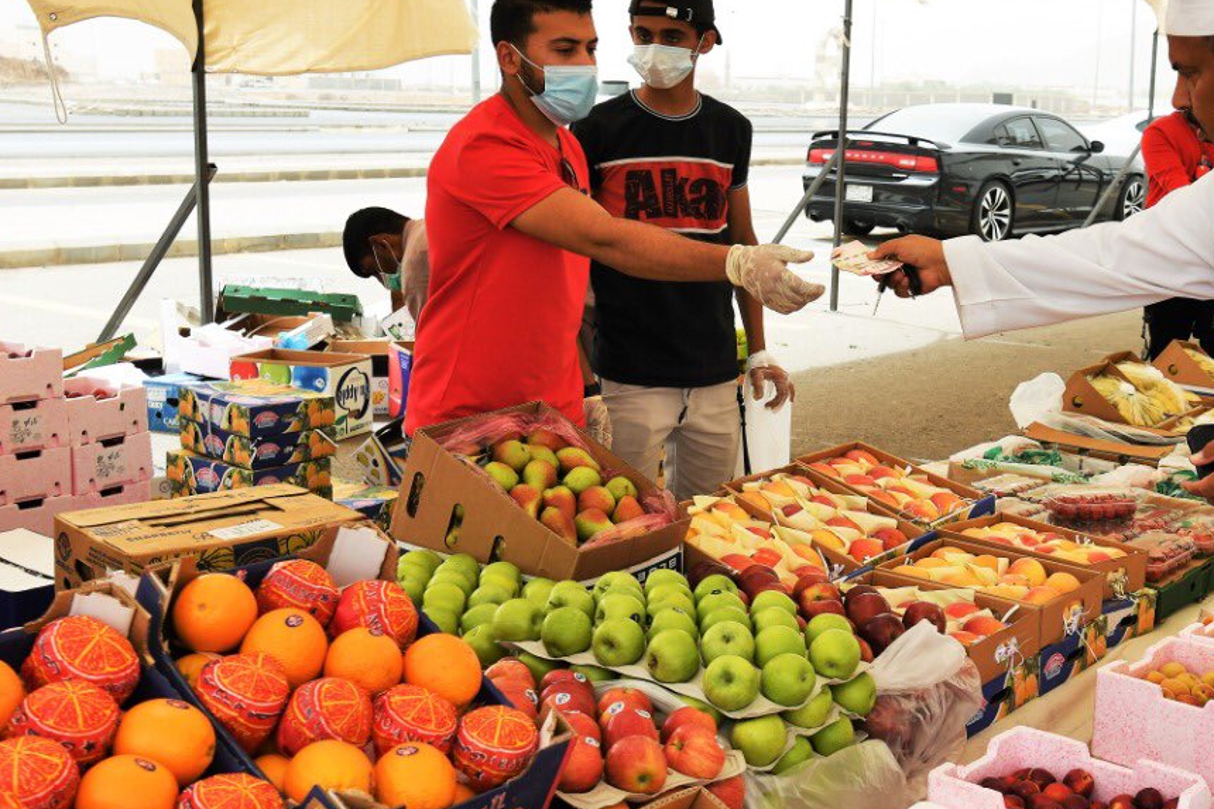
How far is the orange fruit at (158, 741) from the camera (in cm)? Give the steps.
Edge pixels: (121, 715), (213, 757)
True size ≈ 11.7 cm
Size in pixels = √((213 − 121)² + (757 − 715)²) = 101 px
Focal length ≈ 1390 px
Depth = focal length × true size ÷ size in pixels = 1390 × 11.7 ÷ 101 = 161.0 cm
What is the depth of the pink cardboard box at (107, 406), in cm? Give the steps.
Edge pixels: (66, 410), (147, 410)
True size ≈ 26.1 cm
Size in pixels = 147 − 66 = 81 px
Depth = focal length × true size ÷ size in pixels = 1390 × 26.1 ÷ 81 = 447.9 cm
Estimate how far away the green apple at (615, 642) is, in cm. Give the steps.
Edge pixels: (592, 642), (646, 642)
True size ≈ 9.1 cm
Size in pixels = 646 − 592 = 54 px
Depth = focal length × true size ÷ size in pixels = 1390 × 9.1 ÷ 54 = 234.2 cm
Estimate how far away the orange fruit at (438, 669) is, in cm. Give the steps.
Edge pixels: (405, 649), (481, 686)
True size ≈ 11.5 cm
Size in pixels = √((481 − 405)² + (686 − 649)²) = 85 px
Depth = focal length × true size ÷ size in pixels = 1390 × 11.5 ÷ 85 = 188.1 cm
